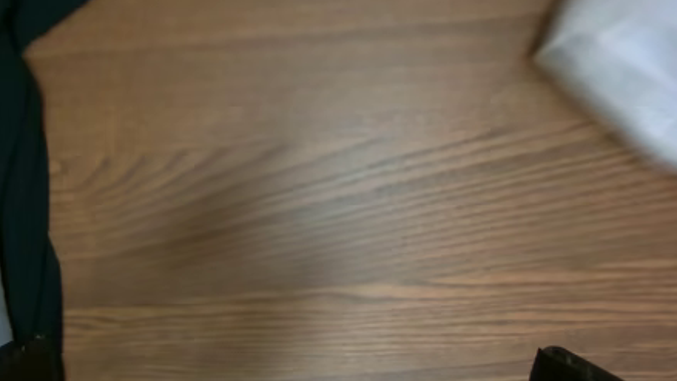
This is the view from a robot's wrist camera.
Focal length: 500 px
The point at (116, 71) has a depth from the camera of 0.400 metres.
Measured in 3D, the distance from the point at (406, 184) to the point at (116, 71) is 0.258 metres.
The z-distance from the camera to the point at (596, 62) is 0.405 metres.
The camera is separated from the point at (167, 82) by 0.404 metres.
